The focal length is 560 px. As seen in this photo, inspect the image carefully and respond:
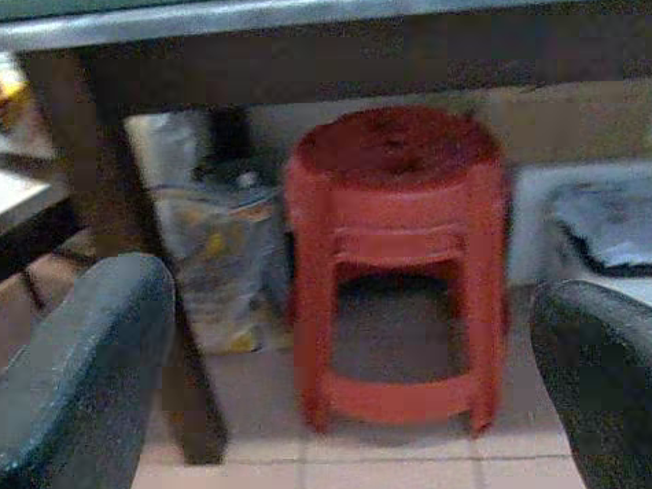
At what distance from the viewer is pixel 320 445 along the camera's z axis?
0.946m

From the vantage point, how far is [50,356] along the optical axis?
66 mm

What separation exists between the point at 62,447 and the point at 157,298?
0.035 metres

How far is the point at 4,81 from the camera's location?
1024mm

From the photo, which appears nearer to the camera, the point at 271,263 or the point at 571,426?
the point at 571,426

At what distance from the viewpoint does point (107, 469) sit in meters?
0.072

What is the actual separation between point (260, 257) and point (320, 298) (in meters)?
0.229

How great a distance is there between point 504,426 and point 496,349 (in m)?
0.202

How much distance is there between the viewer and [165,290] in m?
0.096

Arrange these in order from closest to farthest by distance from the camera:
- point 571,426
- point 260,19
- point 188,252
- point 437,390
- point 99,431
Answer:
point 99,431 < point 571,426 < point 260,19 < point 437,390 < point 188,252

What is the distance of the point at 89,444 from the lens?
0.215 ft

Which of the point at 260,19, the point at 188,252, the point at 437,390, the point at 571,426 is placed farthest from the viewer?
the point at 188,252

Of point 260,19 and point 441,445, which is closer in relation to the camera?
point 260,19

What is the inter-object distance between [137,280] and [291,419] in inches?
37.65

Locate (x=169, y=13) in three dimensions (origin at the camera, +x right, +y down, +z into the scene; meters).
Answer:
(-0.130, -0.192, 0.463)

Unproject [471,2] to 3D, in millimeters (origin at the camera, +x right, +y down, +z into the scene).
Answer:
(115, -192, 445)

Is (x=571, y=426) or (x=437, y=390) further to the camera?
(x=437, y=390)

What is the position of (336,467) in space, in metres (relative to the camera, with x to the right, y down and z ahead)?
(0.018, 0.367, 0.911)

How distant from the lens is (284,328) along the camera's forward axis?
1.100 metres

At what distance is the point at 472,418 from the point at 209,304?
20.00 inches

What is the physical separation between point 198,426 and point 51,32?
1.990 ft

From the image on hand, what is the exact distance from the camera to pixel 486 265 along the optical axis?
0.755m

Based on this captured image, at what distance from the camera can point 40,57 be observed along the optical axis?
19.98 inches
